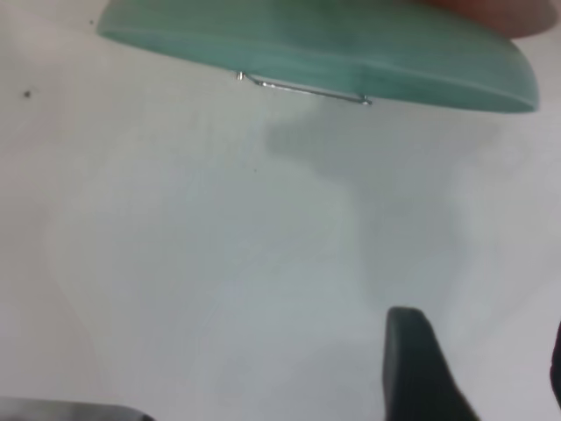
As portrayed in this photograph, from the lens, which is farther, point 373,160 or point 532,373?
point 532,373

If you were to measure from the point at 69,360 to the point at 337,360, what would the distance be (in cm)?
21.1

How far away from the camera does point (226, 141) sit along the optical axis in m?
0.376

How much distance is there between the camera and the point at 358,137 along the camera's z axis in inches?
14.80

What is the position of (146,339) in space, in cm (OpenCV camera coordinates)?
(-10.1, 9.8, 42.0)

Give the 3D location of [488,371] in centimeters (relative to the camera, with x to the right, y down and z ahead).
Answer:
(17.0, 12.5, 43.0)

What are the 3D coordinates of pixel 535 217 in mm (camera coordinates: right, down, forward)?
(190, 2, 394)

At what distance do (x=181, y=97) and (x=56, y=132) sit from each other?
3.57 inches

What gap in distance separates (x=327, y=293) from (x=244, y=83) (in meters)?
0.168

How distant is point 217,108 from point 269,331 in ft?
0.577

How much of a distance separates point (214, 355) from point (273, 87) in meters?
0.213

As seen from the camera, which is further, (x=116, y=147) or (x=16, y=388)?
(x=16, y=388)

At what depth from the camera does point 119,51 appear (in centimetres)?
35.8

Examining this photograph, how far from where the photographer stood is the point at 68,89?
0.365 m

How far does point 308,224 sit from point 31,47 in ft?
0.735

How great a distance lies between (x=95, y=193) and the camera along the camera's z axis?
0.386 metres

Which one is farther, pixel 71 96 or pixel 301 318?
pixel 301 318

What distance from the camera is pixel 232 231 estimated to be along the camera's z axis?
0.395 m

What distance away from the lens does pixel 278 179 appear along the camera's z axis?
15.13 inches

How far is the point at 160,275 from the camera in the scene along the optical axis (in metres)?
0.405

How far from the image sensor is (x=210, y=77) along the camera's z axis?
36.4 centimetres
